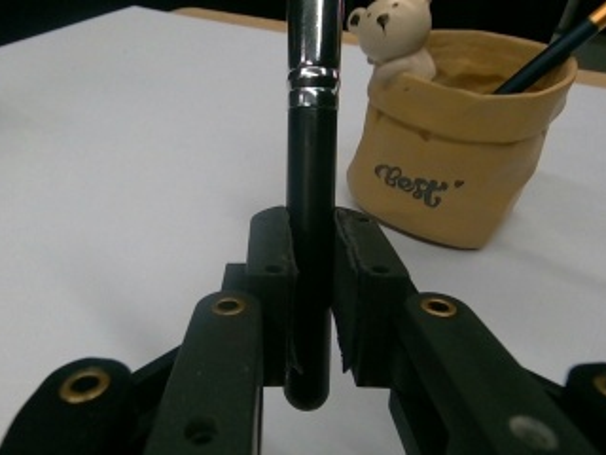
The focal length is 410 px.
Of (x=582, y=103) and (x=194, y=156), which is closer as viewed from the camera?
(x=194, y=156)

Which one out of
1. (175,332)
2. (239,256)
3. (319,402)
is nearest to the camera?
(319,402)

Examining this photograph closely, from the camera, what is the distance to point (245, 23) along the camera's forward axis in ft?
1.854

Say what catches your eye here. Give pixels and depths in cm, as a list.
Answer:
- black brush handle [309, 190]: 8.6 cm
- holder [463, 160]: 16.7 cm

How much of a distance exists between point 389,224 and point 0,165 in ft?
0.852

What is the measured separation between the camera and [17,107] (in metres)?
0.337

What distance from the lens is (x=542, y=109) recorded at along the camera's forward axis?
0.153 meters

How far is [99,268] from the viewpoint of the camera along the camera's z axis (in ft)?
0.639

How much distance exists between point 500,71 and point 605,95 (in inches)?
7.39

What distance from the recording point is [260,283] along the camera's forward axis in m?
0.072

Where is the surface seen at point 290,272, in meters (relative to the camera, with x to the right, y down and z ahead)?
(-0.002, 0.008, 0.074)

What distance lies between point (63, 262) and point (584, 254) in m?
0.249

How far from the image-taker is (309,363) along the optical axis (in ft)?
0.289

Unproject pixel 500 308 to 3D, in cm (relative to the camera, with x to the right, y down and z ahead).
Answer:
(8.1, 3.3, 17.5)

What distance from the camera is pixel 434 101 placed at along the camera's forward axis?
0.159 metres

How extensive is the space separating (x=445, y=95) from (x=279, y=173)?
120 mm

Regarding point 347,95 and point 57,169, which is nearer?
point 57,169

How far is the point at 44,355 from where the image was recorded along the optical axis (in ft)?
0.521
